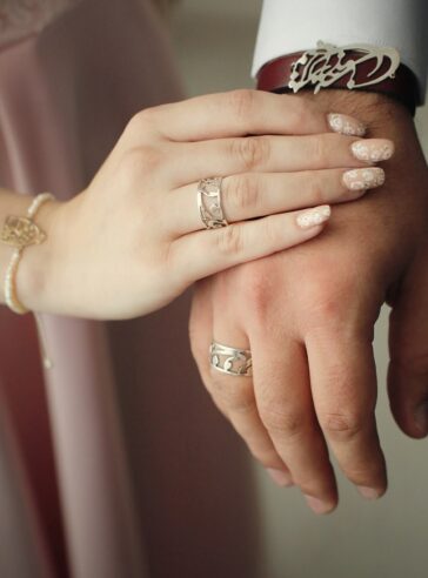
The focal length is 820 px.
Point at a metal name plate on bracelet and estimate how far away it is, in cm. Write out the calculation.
Pixel: (339, 67)
Opposite edges: (292, 72), (399, 59)
Span in the image = √((399 − 292)² + (72 − 59)²) = 108 px
True span ≈ 4.3 cm
Depth = focal length × true span ÷ span in the image = 820 × 4.3 ÷ 108 = 32.6 cm
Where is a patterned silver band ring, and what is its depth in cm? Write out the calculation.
Pixel: (211, 202)
Opposite edges: (208, 177), (214, 228)
Span in the image = √((214 − 208)² + (228 − 177)²) = 51 px
True span ≈ 2.0 cm
Depth = focal length × true span ÷ span in the image = 820 × 2.0 ÷ 51 = 32.2 cm
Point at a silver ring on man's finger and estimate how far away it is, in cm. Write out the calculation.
Pixel: (231, 360)
Opposite edges: (209, 351), (252, 368)
Span in the image = √((252 − 209)² + (368 − 351)²) = 46 px
True span ≈ 1.9 cm
Depth = focal length × true span ÷ span in the image = 820 × 1.9 ÷ 46 = 33.9 cm
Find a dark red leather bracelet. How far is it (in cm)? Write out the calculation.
Pixel: (355, 72)
Opposite edges: (261, 68), (418, 85)
Span in the image = √((418 − 261)² + (85 − 68)²) = 158 px
True span ≈ 6.5 cm
Depth = focal length × true span ÷ span in the image = 820 × 6.5 ÷ 158 = 33.7 cm
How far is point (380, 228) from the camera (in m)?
0.312
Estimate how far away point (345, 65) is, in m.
0.328
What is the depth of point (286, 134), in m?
0.323
